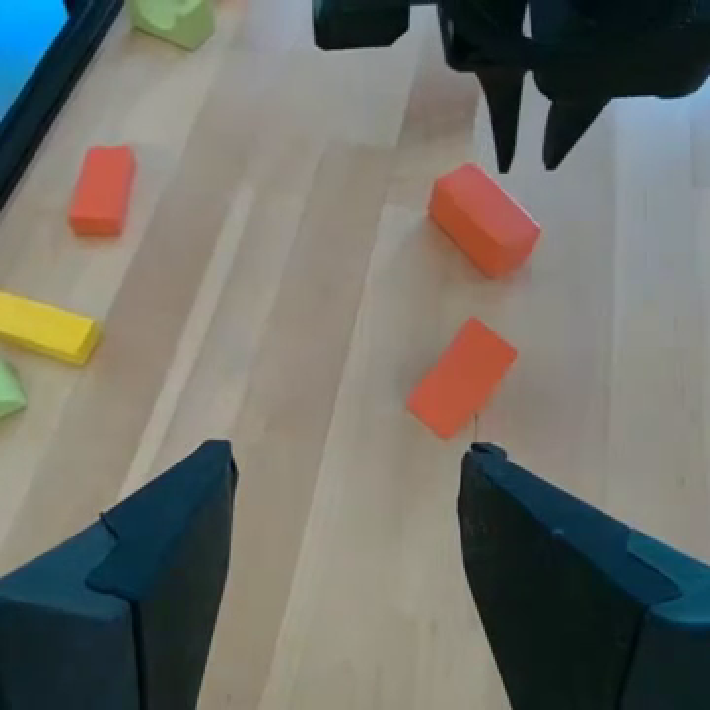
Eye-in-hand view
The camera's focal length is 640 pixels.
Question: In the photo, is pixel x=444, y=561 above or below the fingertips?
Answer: below

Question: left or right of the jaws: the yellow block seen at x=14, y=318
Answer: left

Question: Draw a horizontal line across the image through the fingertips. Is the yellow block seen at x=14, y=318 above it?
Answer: yes

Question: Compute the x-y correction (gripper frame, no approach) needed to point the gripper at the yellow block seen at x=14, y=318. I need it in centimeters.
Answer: 16.4cm left; 4.4cm down

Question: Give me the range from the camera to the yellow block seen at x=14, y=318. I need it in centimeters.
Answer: 35.9cm

